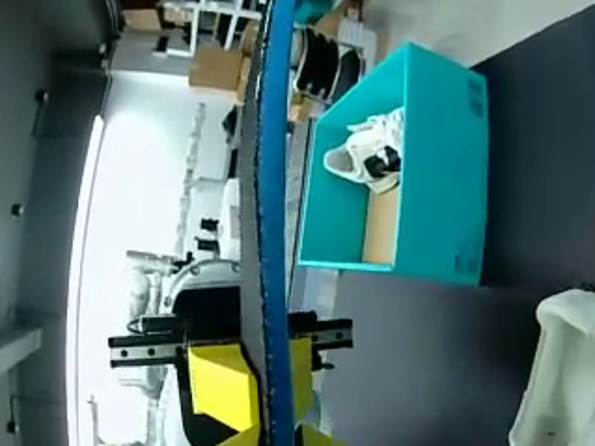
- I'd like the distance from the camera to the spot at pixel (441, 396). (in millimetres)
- roughly 486 millimetres
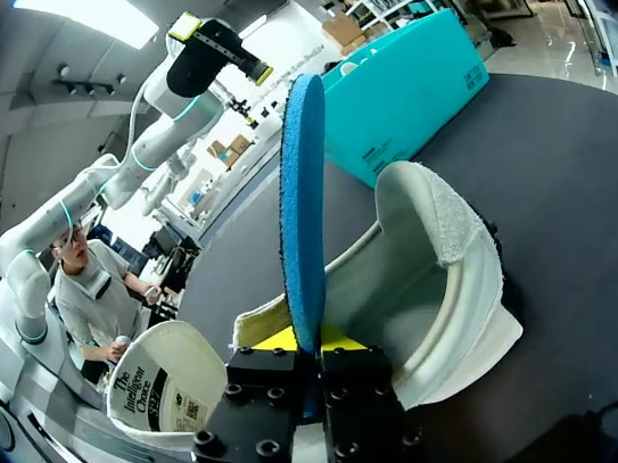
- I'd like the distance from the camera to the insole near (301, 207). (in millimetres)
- roughly 83 millimetres
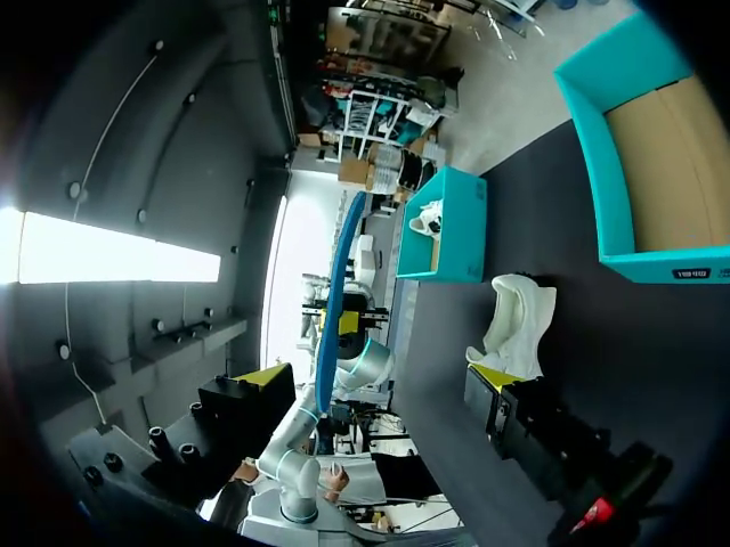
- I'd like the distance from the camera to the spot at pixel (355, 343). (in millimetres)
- roughly 386 millimetres
